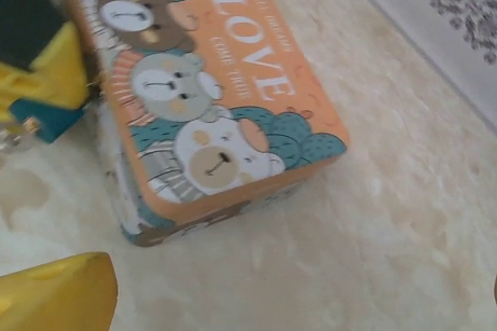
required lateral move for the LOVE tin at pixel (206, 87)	left
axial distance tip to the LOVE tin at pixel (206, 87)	5.8 in
